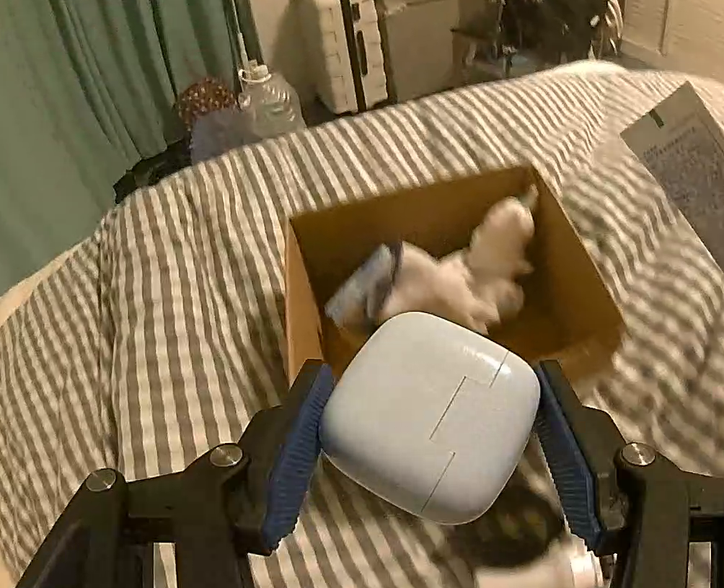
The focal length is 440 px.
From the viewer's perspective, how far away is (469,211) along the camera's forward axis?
15.08 inches

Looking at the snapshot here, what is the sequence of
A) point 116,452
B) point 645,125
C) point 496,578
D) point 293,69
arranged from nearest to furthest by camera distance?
point 645,125
point 496,578
point 116,452
point 293,69

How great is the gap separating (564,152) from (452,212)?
23.4 cm

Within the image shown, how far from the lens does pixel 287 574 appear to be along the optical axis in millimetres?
238

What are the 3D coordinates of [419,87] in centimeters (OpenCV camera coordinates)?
(25.8, -100.2, 199.0)

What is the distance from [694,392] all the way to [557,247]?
16.4 cm

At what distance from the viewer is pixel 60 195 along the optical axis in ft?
3.901

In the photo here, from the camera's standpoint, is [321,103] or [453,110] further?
[321,103]

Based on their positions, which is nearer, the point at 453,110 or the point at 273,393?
the point at 273,393

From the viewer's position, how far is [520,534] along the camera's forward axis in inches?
9.71

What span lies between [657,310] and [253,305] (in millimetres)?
368

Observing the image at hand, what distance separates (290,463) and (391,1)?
2040 millimetres

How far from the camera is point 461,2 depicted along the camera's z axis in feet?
5.869

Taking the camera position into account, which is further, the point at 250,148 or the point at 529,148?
the point at 250,148

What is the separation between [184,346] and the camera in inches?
13.31

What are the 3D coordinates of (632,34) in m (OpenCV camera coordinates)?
(1.709, -1.682, 2.130)

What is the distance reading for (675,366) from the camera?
292 millimetres

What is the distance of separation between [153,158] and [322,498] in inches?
87.57

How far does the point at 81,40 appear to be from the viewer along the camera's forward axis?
150.4 cm

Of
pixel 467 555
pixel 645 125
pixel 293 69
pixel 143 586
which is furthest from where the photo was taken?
pixel 293 69

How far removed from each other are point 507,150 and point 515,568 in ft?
1.503

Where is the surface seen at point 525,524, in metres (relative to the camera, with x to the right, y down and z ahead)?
(0.100, 0.154, 0.249)

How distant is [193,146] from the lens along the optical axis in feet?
5.718
